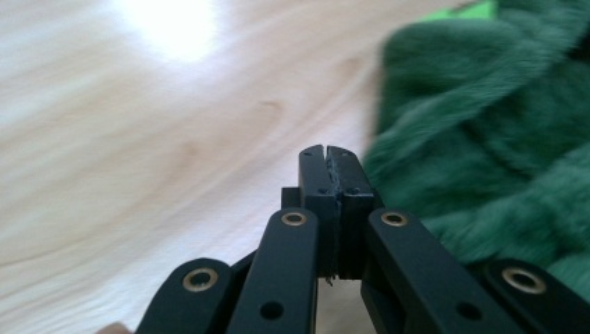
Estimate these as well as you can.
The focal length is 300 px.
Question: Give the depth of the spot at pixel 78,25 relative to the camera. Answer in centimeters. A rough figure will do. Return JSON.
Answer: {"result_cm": 16}

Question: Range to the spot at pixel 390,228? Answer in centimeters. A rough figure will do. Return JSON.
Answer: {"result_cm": 6}

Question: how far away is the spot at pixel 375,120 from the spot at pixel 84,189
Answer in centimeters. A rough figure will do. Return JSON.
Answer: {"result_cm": 13}

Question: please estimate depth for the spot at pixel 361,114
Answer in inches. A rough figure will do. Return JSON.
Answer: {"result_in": 6}

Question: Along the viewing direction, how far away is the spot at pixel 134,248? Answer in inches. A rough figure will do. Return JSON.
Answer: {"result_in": 4}

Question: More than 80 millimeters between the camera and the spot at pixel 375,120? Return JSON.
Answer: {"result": true}

